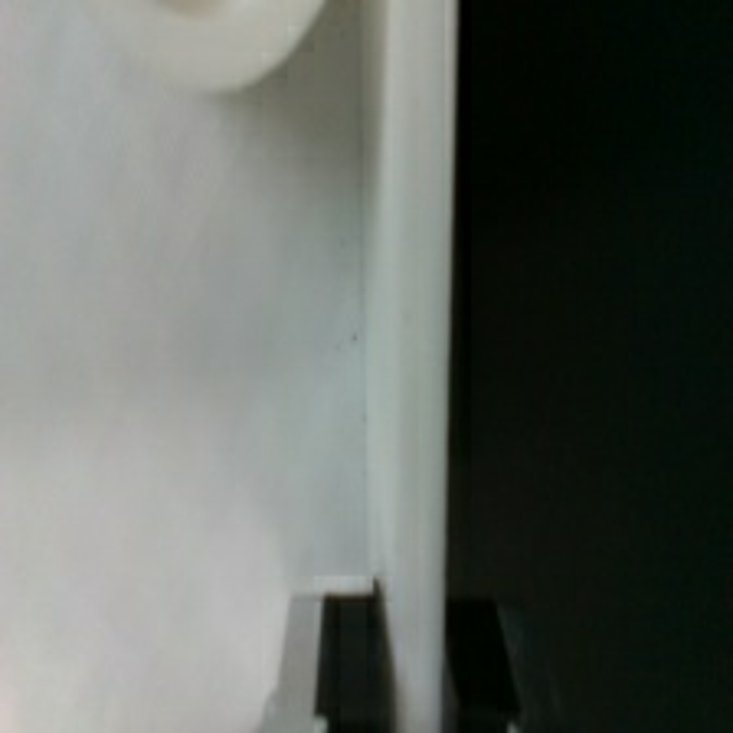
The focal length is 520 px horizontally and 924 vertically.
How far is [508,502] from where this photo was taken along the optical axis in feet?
0.474

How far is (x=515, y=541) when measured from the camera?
0.147 metres

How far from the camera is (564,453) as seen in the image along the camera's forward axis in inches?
5.68
